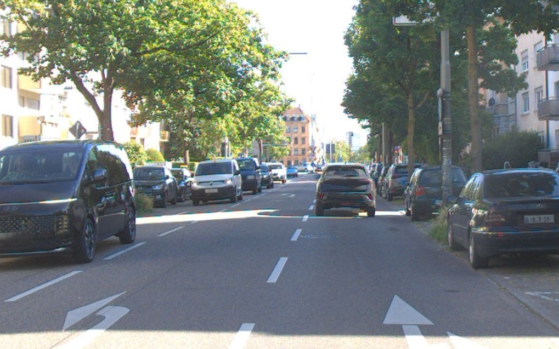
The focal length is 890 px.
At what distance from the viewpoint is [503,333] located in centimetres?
796

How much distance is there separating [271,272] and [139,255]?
3.45m

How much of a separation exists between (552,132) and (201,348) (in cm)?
4857

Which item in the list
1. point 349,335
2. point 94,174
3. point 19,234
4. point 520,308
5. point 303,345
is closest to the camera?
point 303,345

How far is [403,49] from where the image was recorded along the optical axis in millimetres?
33132

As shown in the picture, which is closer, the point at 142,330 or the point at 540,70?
the point at 142,330

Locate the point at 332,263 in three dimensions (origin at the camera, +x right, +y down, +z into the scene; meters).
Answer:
(0.82, 1.30, 13.61)

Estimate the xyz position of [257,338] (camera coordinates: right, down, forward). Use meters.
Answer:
(-0.19, 1.38, 7.86)

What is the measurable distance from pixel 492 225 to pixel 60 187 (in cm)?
686

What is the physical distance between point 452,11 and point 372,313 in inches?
295

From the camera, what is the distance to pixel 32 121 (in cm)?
5563

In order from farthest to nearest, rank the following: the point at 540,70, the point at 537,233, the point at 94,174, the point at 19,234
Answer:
the point at 540,70 → the point at 94,174 → the point at 19,234 → the point at 537,233

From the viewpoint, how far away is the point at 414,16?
746 inches

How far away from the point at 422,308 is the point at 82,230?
22.3ft

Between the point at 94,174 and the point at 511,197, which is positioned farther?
the point at 94,174

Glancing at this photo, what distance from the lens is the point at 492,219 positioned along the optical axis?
12230 mm

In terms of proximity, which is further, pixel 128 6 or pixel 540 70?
pixel 540 70

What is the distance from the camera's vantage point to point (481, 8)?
603 inches

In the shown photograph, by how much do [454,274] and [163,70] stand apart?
70.0 feet

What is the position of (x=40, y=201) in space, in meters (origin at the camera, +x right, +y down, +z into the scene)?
(-3.74, 0.40, 14.31)

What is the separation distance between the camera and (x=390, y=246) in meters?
16.3

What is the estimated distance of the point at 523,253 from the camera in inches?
504

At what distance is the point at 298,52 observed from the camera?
5288cm
